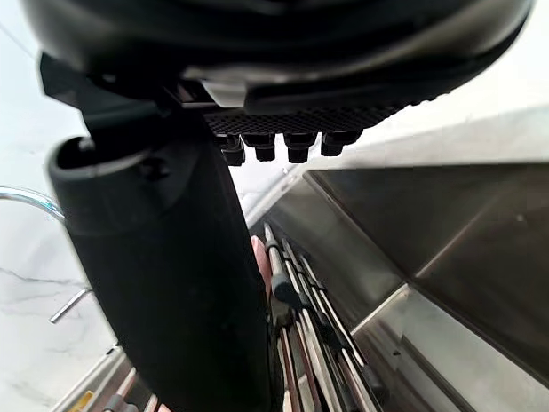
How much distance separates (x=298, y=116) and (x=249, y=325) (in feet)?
0.188

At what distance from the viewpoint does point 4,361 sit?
1.537 ft

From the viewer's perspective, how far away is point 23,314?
46.3 cm

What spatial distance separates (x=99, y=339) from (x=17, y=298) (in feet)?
0.514

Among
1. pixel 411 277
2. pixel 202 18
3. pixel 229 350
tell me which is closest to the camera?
pixel 202 18

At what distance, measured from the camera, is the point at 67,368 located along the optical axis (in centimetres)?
47.8

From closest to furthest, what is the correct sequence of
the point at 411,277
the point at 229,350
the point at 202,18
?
the point at 202,18, the point at 229,350, the point at 411,277

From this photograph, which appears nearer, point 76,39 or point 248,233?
point 76,39

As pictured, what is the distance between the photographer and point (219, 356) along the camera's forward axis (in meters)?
0.063

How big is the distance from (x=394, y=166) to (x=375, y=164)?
0.073ft

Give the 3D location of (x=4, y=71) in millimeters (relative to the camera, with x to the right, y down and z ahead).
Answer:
(-427, -213, 418)

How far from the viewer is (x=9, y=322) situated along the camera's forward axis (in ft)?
1.516

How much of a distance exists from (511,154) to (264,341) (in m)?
0.199

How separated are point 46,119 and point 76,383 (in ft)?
1.531

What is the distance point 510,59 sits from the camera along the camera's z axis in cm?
17.7

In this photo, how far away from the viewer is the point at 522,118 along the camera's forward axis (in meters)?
0.168

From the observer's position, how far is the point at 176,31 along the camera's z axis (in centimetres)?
4.4

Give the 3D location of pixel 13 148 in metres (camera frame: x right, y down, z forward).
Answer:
(-0.422, -0.093, 0.432)

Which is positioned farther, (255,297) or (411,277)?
(411,277)

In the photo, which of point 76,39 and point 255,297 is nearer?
point 76,39

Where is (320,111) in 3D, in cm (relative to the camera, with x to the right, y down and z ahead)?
(1.1, -2.4, 6.8)

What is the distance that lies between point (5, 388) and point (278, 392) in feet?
2.283

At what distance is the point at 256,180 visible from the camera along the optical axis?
0.512 m
